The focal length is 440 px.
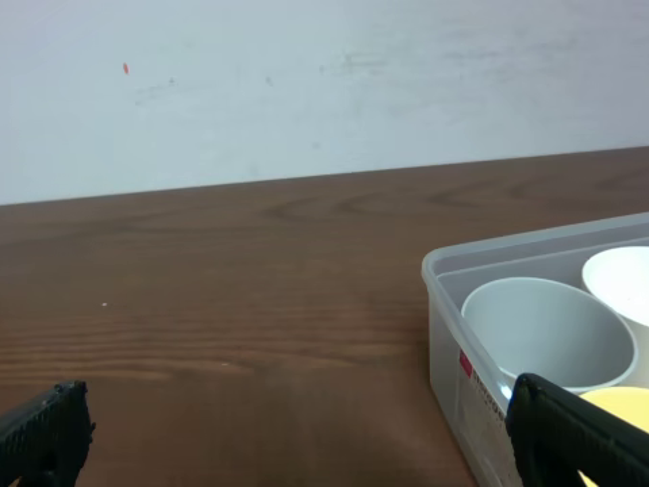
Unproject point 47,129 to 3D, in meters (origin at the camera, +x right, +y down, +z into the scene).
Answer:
(-0.353, -0.146, 0.532)

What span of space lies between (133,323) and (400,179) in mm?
373

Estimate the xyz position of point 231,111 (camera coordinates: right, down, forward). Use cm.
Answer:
(-11.5, -16.2, 53.3)

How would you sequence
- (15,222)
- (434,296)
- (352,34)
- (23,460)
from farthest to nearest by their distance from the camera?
1. (15,222)
2. (352,34)
3. (434,296)
4. (23,460)

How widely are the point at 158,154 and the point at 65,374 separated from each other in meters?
0.322

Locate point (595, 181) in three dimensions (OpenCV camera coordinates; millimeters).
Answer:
(317, -72, 538)

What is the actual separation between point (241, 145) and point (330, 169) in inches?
4.76

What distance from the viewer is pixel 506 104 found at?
1.843 ft

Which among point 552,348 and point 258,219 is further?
point 258,219

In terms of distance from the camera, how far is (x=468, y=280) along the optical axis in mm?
269

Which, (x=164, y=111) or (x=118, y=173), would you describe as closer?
(x=164, y=111)

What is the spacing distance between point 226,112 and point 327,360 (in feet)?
1.137

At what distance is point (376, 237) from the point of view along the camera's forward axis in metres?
0.466

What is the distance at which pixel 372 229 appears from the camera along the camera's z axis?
47.9 centimetres

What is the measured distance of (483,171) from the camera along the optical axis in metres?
0.587

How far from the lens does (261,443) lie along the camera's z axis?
26.9 cm

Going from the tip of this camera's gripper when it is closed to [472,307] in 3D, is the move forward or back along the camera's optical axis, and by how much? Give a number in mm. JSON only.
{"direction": "forward", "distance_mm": 144}

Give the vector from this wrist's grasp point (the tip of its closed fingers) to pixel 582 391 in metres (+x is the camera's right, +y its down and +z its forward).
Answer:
(0.114, 0.027, 0.094)

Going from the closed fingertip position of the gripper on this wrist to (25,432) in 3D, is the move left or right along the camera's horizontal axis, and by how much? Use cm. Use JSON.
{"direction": "left", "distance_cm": 4.2}

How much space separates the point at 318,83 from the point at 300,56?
0.122 ft

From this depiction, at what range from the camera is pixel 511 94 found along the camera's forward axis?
55.5 cm

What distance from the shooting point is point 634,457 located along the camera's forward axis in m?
0.064

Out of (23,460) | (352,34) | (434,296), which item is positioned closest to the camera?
(23,460)

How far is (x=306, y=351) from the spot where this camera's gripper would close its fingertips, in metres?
0.243

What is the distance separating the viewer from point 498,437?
19.3 centimetres

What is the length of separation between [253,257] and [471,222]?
0.233 metres

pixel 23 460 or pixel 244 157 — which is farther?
pixel 244 157
